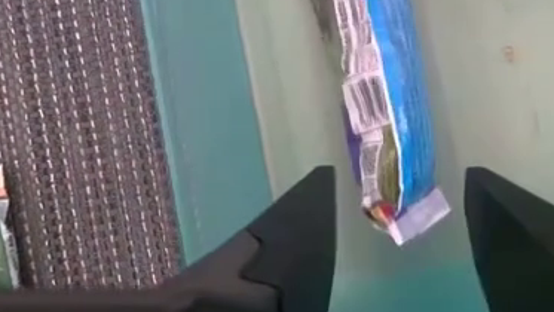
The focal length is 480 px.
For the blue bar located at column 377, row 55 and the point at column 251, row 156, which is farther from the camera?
point at column 251, row 156
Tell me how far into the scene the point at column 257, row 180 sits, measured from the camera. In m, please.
0.187
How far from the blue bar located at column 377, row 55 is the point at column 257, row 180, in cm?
6.8
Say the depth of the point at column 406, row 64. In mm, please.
149
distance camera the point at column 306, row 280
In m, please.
0.080
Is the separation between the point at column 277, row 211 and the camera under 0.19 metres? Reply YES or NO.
YES
